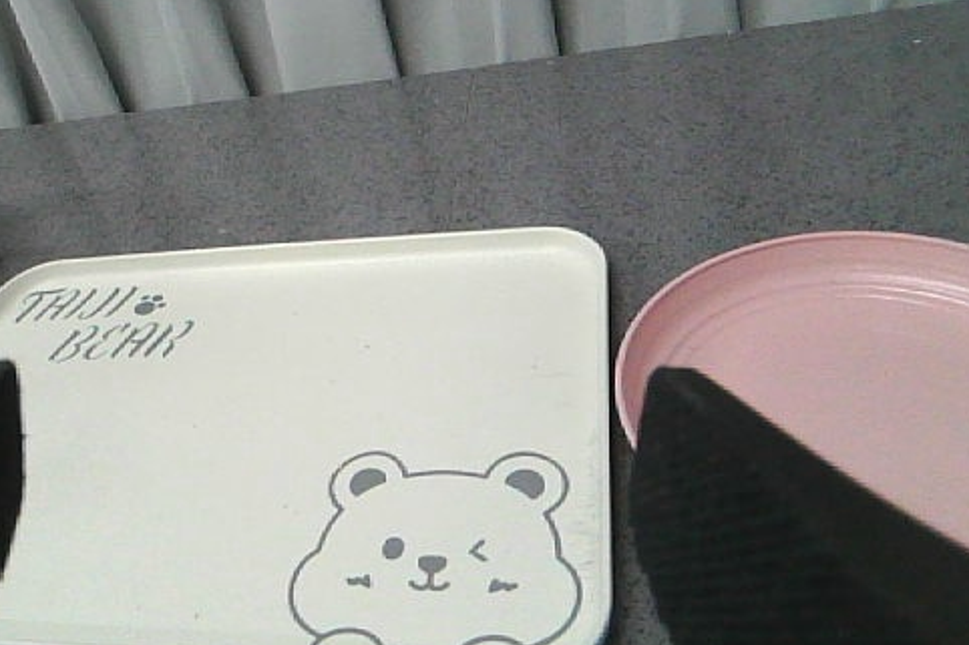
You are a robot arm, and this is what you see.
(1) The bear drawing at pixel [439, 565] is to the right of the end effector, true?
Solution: Yep.
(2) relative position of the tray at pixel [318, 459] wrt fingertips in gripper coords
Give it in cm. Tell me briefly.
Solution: 0.6 centimetres left, 21.5 centimetres down and 28.9 centimetres forward, gripper frame.
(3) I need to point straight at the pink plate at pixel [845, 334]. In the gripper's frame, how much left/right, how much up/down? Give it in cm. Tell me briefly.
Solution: Move 23.1 centimetres right and 15.2 centimetres down.
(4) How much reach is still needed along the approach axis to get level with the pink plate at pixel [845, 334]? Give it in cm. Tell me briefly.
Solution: Looks like 29.2 centimetres.
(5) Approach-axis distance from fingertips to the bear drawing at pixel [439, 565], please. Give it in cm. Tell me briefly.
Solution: Something like 21.8 centimetres.
